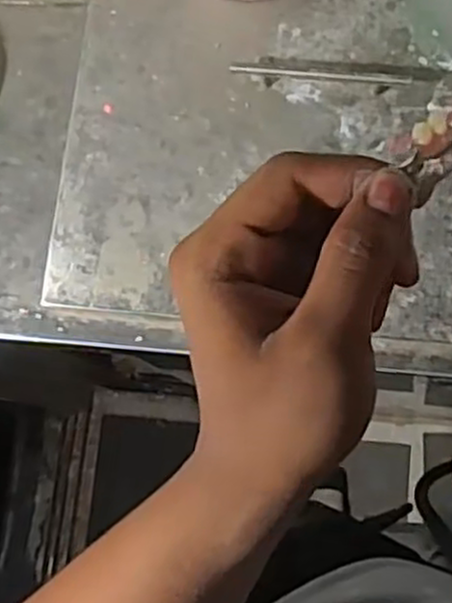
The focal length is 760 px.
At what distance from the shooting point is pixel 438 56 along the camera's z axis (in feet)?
2.06

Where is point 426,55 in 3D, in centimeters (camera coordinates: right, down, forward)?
(17.3, -21.3, 63.6)

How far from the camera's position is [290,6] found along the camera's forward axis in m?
0.65

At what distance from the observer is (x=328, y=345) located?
235 mm

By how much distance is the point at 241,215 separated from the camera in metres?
0.26

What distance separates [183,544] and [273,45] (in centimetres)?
48.1

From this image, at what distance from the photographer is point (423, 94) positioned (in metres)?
0.63

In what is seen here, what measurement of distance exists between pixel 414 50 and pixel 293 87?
0.362 feet

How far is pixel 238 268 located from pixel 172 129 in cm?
42.0

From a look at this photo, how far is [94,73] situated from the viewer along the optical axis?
664 millimetres

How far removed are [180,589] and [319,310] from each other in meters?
0.13

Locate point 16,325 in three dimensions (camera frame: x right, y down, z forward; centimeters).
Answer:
(-17.3, 1.8, 65.6)

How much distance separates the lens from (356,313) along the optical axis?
0.786ft

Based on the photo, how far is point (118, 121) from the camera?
0.66 metres

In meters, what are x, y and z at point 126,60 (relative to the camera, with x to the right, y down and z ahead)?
(-0.086, -0.211, 0.662)

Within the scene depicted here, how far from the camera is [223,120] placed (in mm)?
646

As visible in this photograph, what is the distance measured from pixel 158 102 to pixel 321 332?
0.46m

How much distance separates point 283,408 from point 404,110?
0.45 meters
